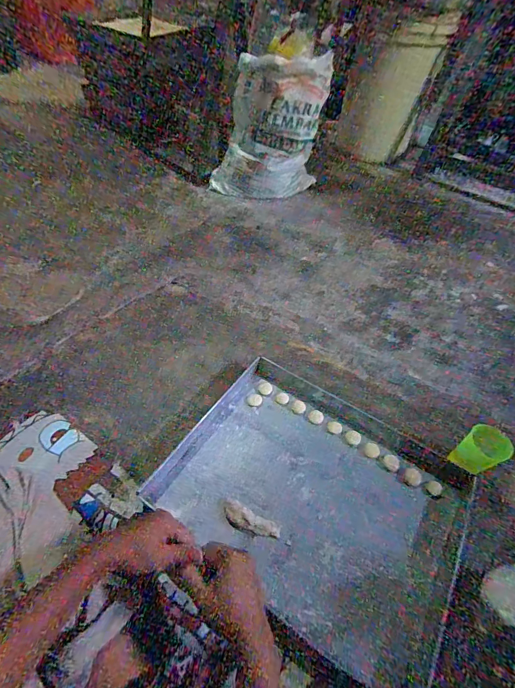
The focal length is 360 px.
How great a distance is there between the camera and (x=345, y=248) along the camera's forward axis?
1.293 metres

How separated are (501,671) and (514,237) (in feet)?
3.482

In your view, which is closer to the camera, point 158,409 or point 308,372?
point 158,409

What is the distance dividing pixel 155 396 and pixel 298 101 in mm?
1061

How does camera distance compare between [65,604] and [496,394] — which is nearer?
[65,604]

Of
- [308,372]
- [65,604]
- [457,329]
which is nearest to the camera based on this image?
[65,604]

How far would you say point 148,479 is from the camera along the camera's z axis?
65.9cm

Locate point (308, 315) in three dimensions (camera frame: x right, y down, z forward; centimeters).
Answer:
(14.5, -7.7, 105.5)

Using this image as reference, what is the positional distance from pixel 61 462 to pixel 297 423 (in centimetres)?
48.8

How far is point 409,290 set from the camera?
115.4 centimetres

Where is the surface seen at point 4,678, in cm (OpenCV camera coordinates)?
(-28.1, 37.1, 37.2)

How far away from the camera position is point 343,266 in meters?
1.223

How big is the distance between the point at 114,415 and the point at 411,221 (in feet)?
3.863

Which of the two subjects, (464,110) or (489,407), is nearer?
(489,407)

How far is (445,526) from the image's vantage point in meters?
0.641

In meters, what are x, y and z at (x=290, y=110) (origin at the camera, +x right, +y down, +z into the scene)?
(0.108, -0.766, 1.246)

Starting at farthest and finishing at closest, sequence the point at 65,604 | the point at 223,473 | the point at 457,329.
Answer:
the point at 457,329
the point at 223,473
the point at 65,604

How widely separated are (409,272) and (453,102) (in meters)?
0.595

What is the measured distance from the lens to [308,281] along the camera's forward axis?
3.815 feet

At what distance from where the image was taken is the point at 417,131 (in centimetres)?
138.5

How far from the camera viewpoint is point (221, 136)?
1.369m

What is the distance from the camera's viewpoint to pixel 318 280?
1164mm

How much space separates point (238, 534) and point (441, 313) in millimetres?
836
